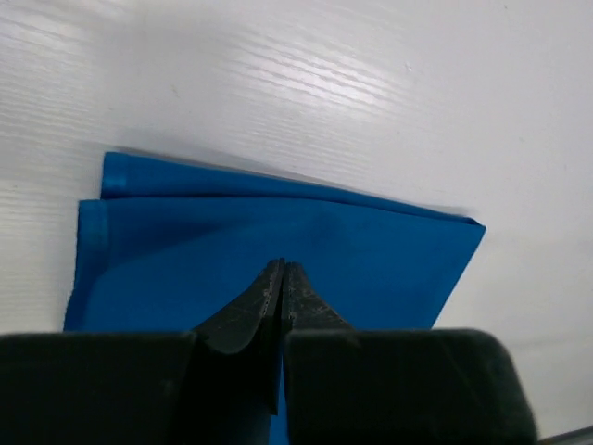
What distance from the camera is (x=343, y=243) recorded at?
0.716 ft

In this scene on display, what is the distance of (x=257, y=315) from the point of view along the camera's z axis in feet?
0.286

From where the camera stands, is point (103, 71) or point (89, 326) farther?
point (89, 326)

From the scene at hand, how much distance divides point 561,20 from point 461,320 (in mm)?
226

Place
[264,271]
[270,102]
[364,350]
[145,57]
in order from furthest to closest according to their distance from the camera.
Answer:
[270,102] > [145,57] > [264,271] > [364,350]

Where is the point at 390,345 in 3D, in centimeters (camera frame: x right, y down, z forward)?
(0.8, 1.1, 3.3)

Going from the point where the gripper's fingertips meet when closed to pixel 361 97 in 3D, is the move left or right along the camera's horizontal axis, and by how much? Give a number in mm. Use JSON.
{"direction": "right", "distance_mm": 39}

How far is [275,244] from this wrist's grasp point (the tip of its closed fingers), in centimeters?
5.4

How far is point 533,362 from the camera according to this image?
39.3cm

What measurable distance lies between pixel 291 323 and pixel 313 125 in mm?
131

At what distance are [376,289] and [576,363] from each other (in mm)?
368

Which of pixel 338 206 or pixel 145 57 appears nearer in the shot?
pixel 145 57

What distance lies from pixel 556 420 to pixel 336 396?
628 millimetres

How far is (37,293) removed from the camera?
172 mm

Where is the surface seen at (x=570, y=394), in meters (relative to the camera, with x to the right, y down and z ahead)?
(0.356, 0.219, 0.471)

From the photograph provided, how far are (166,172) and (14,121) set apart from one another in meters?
0.060

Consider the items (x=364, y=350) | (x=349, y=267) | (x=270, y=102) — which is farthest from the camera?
(x=349, y=267)

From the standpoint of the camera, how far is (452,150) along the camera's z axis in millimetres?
230

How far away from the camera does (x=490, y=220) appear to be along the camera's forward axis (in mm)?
271

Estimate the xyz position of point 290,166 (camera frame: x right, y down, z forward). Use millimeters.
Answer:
(-5, -33, 194)

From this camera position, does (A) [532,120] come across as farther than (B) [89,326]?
Yes

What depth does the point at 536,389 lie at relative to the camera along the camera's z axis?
427mm

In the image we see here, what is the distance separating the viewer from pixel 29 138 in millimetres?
146

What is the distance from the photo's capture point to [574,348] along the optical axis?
417 mm

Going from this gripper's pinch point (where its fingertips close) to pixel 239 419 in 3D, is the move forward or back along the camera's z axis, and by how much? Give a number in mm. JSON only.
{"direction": "back", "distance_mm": 90}

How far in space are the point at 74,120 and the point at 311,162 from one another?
4.39 inches

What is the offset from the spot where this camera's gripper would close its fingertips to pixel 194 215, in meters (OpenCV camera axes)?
(-0.045, -0.022, 0.026)
